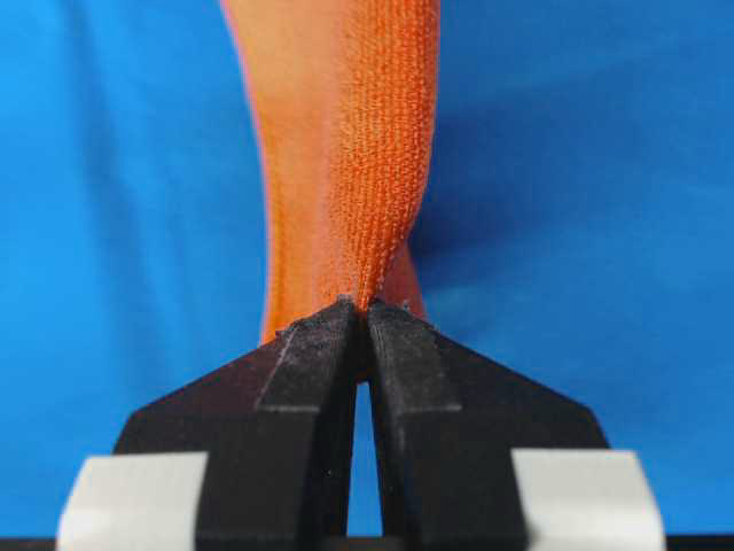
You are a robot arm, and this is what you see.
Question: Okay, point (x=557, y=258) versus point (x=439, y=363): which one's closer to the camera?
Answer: point (x=439, y=363)

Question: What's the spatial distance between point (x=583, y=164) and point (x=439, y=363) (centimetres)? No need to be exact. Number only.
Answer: 22

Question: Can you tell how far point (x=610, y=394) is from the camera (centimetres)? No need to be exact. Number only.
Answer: 29

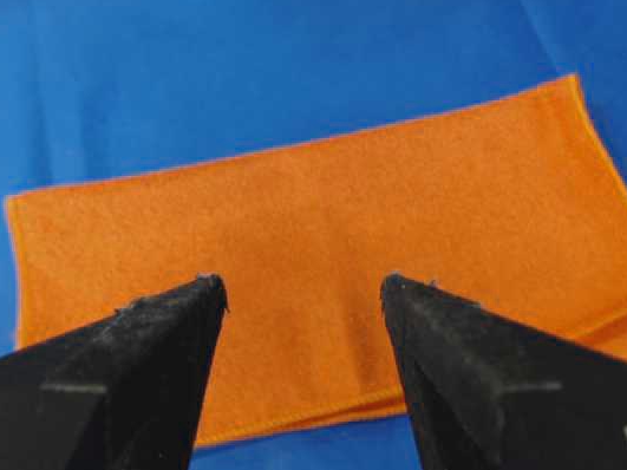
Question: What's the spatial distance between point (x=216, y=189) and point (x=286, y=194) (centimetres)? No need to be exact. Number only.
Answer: 3

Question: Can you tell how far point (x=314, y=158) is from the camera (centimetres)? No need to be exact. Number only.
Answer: 38

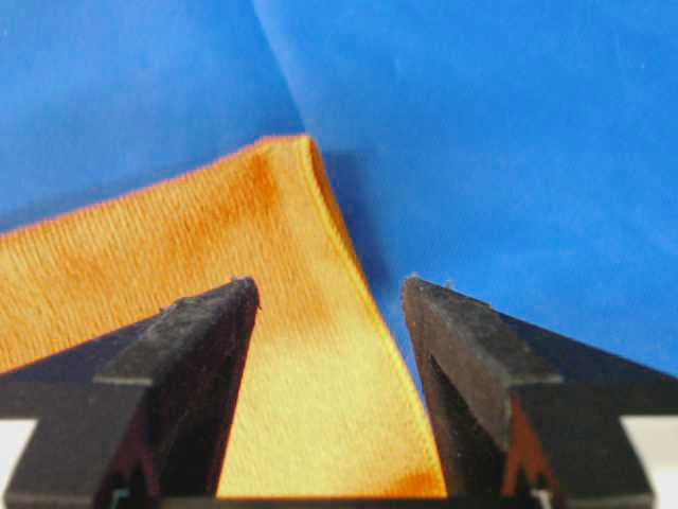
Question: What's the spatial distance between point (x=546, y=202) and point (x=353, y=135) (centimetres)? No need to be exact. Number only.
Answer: 7

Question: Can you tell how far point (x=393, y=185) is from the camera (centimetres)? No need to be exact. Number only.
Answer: 23

